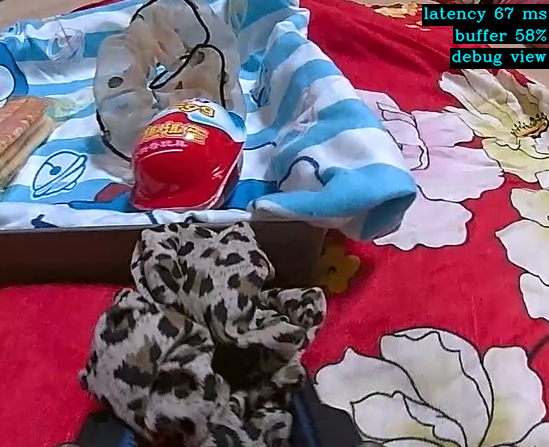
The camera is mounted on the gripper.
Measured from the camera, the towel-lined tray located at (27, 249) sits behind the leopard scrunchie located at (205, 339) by 5.0 centimeters.
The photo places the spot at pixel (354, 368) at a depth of 13.1 centimeters.
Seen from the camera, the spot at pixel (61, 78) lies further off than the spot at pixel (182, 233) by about 18.3 centimeters.
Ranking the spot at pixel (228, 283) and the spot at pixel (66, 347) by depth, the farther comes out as the spot at pixel (66, 347).
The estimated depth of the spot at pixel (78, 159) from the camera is 21.9 centimeters.
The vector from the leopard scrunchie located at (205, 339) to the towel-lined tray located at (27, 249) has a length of 10.0 centimeters.
